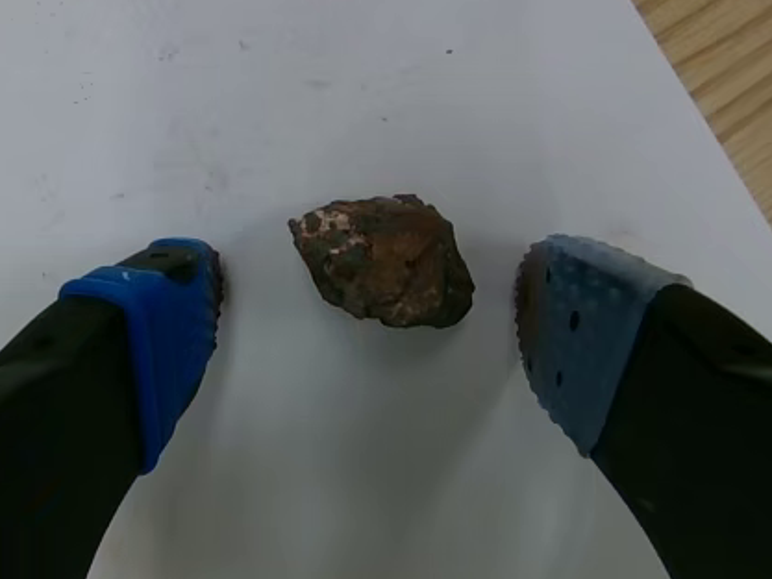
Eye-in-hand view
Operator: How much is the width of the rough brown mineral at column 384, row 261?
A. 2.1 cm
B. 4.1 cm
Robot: A
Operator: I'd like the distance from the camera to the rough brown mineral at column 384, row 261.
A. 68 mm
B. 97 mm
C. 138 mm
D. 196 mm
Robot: B
